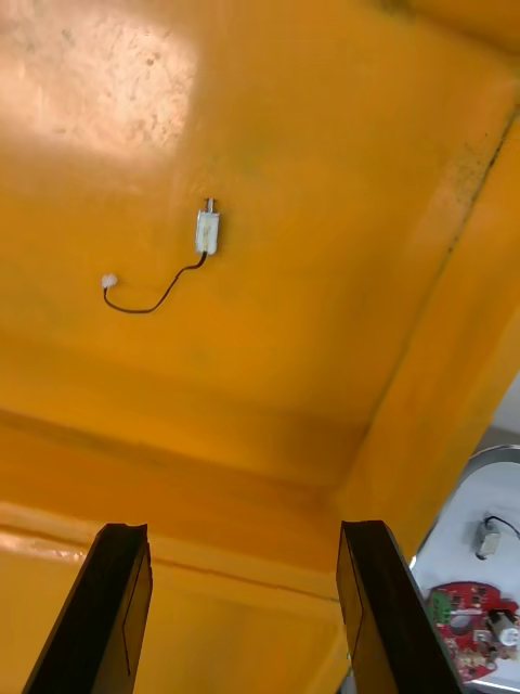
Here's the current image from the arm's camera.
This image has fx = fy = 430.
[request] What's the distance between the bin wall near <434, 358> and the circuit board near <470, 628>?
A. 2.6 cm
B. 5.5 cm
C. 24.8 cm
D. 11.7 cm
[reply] C
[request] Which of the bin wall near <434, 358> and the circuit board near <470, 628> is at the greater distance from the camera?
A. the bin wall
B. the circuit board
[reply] B
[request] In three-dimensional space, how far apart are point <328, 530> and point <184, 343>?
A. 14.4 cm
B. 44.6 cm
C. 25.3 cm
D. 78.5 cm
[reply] A
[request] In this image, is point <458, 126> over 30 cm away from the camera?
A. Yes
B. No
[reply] B
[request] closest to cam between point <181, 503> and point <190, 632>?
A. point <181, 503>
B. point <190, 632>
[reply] A
